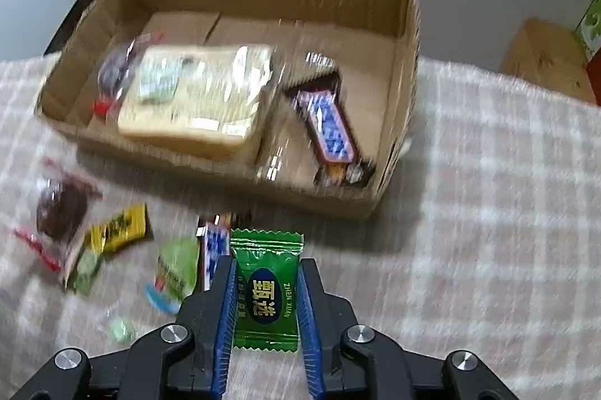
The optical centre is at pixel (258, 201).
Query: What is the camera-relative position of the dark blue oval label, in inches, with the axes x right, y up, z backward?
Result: [0.0, -1.5, -4.5]
